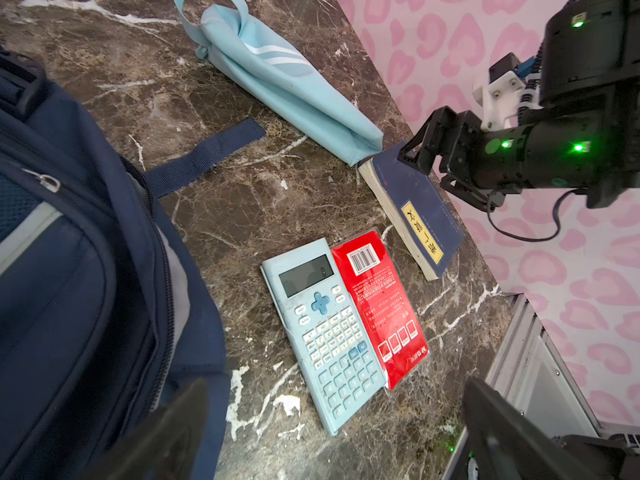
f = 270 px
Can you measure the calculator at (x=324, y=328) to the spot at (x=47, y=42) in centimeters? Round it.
34
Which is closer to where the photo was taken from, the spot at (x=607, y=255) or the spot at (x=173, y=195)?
spot at (x=173, y=195)
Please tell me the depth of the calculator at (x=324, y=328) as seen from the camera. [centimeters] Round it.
27
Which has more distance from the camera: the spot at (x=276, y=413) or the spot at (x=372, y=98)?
spot at (x=372, y=98)
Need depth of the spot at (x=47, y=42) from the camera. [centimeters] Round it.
24
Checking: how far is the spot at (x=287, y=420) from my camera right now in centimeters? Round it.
24
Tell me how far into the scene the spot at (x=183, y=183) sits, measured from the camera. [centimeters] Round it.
26
